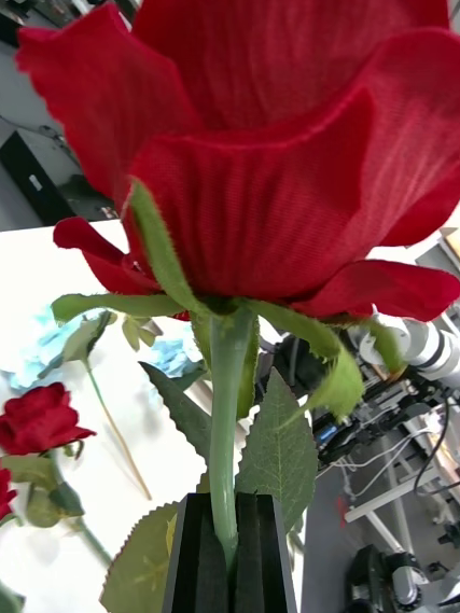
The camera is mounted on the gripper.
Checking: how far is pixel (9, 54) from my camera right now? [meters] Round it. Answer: Estimated at 3.06 meters.
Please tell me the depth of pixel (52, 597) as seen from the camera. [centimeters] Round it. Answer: Roughly 38 centimeters.
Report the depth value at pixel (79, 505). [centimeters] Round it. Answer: Close to 42 centimeters.
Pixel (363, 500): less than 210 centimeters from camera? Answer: nope
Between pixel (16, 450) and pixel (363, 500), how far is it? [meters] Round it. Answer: Around 3.24 meters, point to point.
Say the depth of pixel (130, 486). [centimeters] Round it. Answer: It's about 53 centimeters away.
